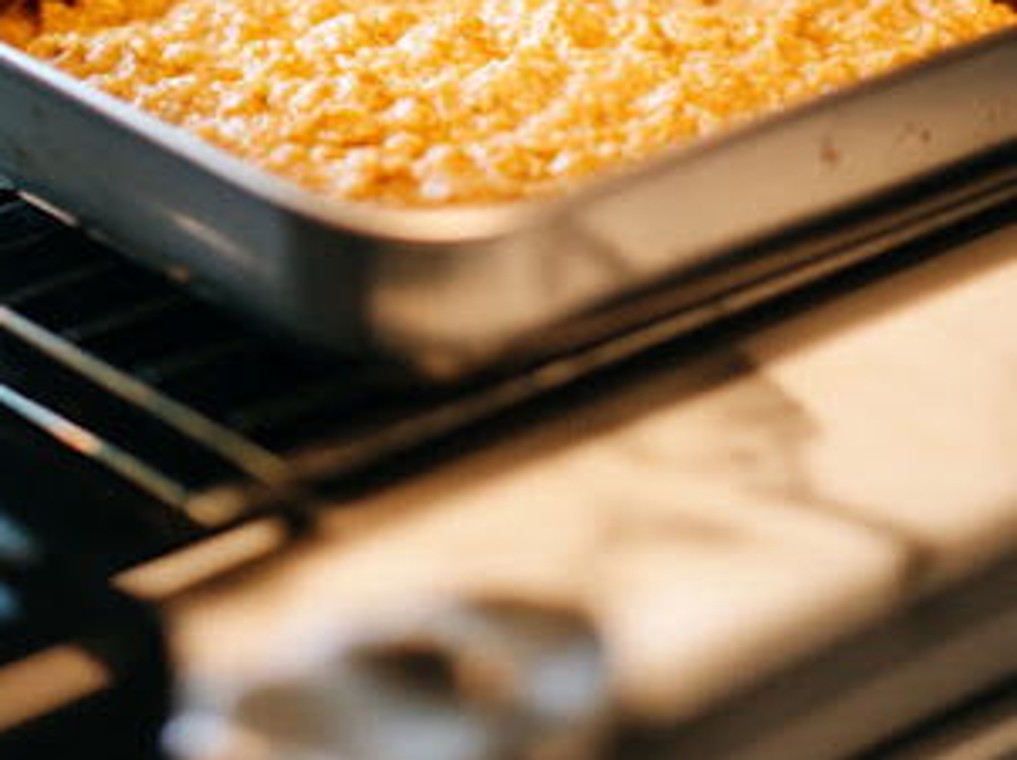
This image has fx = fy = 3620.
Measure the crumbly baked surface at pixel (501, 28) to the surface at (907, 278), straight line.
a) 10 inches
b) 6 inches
b
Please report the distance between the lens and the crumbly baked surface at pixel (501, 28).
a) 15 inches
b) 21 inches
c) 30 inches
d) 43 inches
d
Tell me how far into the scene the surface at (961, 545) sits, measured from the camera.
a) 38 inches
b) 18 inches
a
